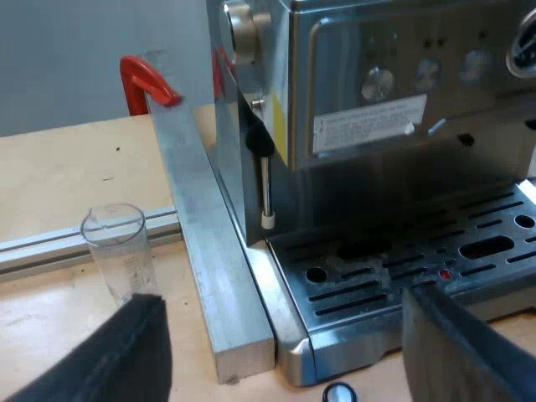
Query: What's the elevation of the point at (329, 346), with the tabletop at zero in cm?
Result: 5.1cm
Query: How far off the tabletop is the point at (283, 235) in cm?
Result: 5.9cm
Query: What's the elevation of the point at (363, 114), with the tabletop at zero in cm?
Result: 25.8cm
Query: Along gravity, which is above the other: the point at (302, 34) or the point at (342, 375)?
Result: the point at (302, 34)
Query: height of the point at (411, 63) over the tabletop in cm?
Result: 28.4cm
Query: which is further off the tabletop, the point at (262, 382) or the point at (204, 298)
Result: the point at (204, 298)
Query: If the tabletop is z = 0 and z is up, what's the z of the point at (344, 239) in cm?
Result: 5.7cm
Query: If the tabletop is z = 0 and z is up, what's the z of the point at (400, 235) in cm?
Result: 5.6cm
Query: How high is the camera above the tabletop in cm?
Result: 41.4cm
